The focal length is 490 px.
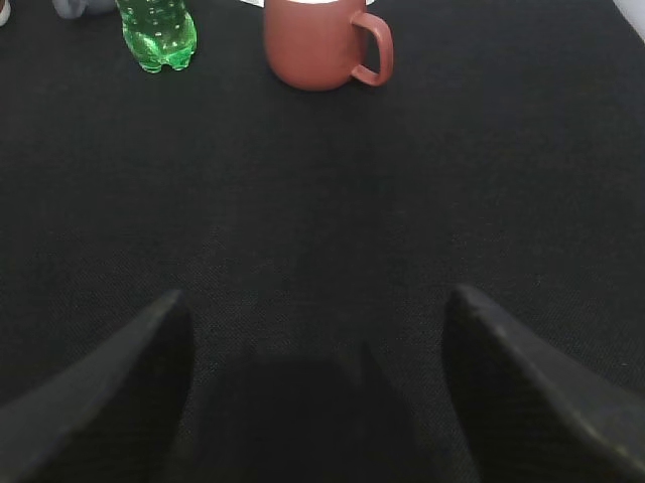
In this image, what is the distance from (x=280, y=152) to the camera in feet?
0.960

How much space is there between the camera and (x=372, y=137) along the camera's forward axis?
0.979 feet

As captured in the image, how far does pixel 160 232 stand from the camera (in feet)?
0.853

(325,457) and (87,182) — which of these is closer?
(325,457)

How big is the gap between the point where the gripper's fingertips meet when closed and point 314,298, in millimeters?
115

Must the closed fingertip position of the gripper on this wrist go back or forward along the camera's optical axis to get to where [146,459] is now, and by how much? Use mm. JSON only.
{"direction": "back", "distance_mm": 30}

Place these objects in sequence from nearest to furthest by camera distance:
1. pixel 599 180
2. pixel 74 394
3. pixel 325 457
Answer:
pixel 74 394 → pixel 325 457 → pixel 599 180

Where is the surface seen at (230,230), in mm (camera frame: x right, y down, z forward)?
(-50, 4, 260)

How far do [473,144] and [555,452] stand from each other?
0.240 meters

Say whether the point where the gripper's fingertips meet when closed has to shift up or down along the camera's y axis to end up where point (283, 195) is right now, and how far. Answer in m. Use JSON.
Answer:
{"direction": "up", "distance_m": 0.041}

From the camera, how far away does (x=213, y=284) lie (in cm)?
24.1

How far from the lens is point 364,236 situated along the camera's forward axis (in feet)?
0.838

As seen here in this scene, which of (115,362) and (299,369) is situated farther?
(299,369)

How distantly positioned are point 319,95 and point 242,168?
78mm

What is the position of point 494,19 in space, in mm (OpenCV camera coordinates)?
(125, -151, 368)

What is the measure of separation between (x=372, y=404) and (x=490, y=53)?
25.4 centimetres

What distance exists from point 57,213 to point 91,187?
0.022 metres

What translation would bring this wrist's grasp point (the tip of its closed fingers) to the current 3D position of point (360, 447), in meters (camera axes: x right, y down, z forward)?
(0.015, 0.063, 0.074)

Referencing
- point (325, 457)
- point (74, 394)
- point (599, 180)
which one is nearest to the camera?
point (74, 394)

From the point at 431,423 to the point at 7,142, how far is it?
28.8cm

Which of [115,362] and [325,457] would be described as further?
[325,457]

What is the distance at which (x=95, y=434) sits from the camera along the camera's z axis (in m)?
0.069

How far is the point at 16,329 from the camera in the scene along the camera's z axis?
22.9 cm

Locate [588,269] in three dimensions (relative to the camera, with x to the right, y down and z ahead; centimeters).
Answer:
(12.7, 2.2, 24.1)

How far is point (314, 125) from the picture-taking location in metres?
0.306

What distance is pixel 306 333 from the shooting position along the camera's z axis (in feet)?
0.737

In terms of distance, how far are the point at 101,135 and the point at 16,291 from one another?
0.356ft
